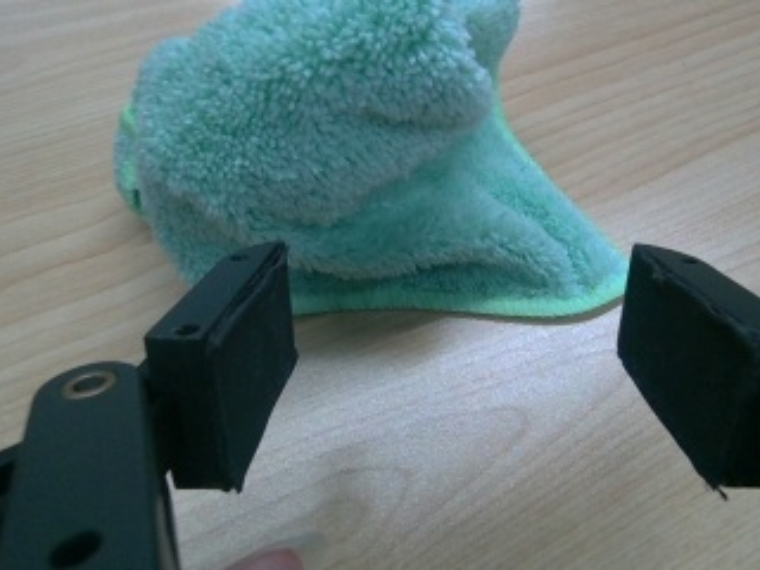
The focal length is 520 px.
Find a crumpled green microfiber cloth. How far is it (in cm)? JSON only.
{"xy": [362, 153], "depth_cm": 11.4}
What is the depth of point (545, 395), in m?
0.149
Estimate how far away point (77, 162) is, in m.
0.197
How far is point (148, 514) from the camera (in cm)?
5.1
